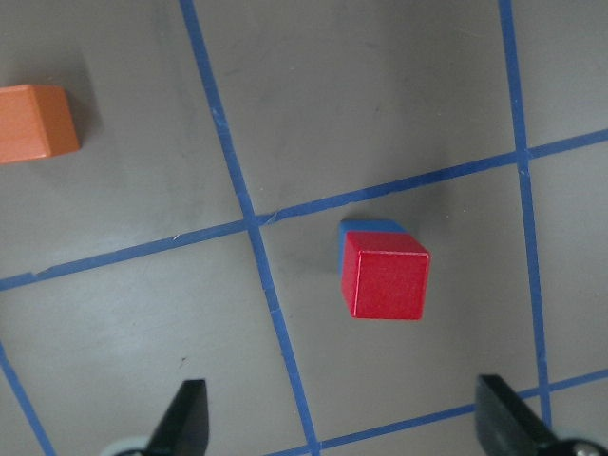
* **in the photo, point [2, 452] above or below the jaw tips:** Below.
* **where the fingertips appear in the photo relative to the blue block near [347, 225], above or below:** Below.
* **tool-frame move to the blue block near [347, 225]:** Right 0.021 m; up 0.037 m; forward 0.207 m.
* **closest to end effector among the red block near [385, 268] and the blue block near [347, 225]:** The red block.
